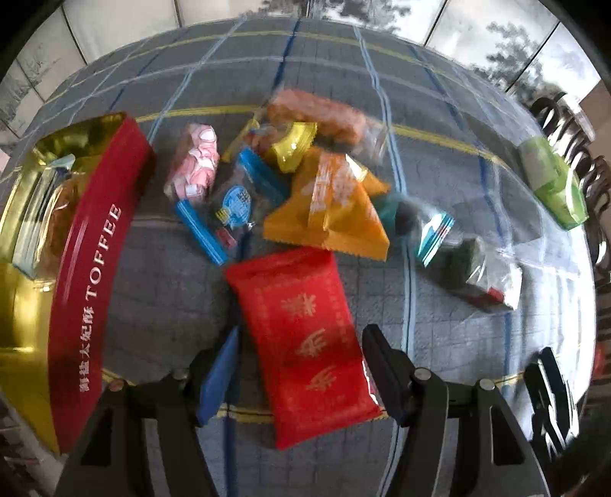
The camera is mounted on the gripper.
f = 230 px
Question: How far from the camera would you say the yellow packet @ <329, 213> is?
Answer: Depth: 12.0cm.

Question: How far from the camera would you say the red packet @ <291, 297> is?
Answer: Depth: 12.1cm.

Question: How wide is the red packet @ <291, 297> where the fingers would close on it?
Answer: Close to 5.2cm.

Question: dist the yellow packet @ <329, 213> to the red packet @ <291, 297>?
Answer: About 4.8cm apart.

